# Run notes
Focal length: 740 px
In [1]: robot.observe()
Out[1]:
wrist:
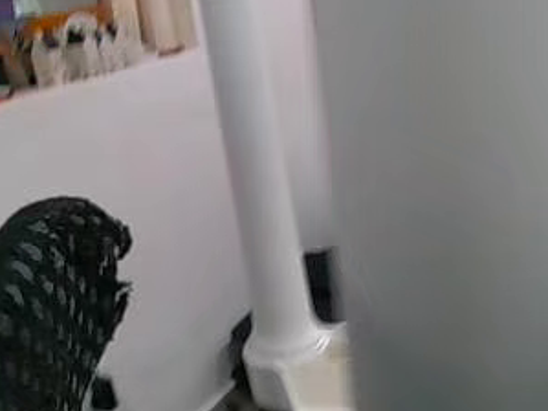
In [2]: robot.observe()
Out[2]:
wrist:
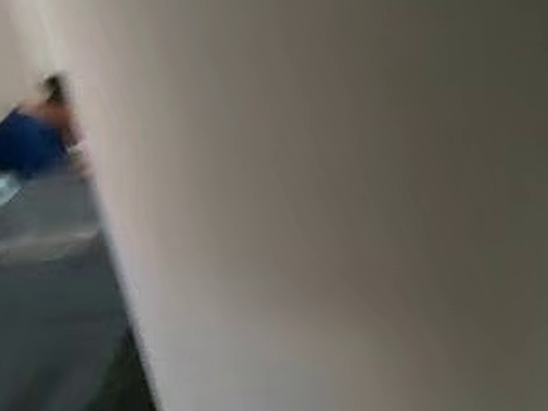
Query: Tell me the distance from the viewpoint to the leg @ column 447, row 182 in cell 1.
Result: The camera is separated from the leg @ column 447, row 182 in cell 1 by 7.0 cm.
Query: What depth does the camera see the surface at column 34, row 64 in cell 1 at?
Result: The camera sees the surface at column 34, row 64 in cell 1 at a depth of 116.7 cm.
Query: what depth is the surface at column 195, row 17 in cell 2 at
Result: The z-distance from the camera to the surface at column 195, row 17 in cell 2 is 4.0 cm.
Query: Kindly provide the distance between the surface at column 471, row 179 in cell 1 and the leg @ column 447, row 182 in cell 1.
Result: A straight line from the surface at column 471, row 179 in cell 1 to the leg @ column 447, row 182 in cell 1 would be 0.2 cm long.
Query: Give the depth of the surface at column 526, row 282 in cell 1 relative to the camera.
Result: The surface at column 526, row 282 in cell 1 is at a depth of 7.3 cm.
